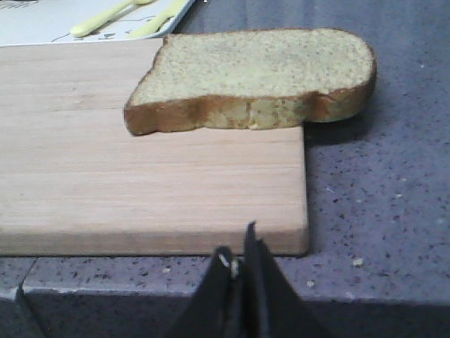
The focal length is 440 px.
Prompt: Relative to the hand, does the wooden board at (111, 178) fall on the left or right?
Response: It's left for the wooden board at (111, 178).

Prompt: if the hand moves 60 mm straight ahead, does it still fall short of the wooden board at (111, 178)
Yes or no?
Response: Yes.

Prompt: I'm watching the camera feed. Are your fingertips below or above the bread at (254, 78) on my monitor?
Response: The fingertips appear below the bread at (254, 78) in the camera image.

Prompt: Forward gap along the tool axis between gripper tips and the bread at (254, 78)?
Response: About 0.167 m, forward only.

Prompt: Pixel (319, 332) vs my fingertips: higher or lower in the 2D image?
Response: In the 2D image, pixel (319, 332) appears lower than the fingertips.

